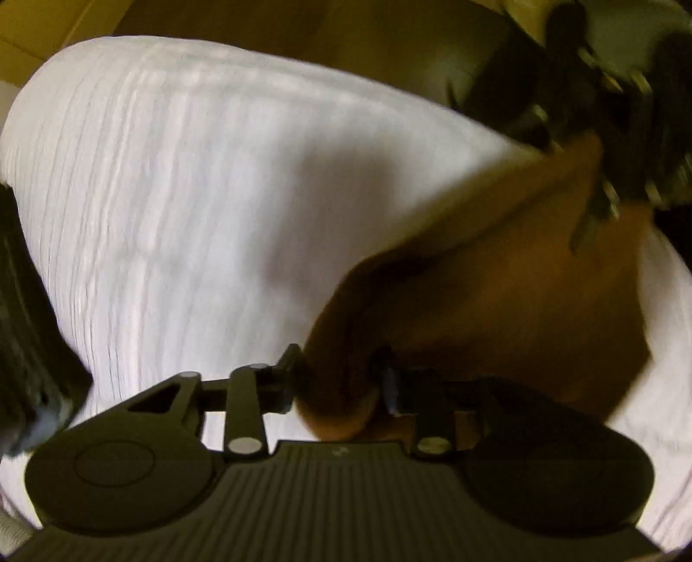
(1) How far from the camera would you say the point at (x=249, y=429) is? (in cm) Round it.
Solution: 7
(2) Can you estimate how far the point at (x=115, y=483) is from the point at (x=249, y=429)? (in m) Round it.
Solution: 0.04
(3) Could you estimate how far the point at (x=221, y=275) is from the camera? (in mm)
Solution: 226
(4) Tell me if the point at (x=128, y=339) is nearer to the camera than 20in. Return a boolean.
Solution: true
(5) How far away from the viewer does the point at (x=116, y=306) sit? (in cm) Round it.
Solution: 24
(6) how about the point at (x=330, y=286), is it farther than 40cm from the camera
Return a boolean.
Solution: false
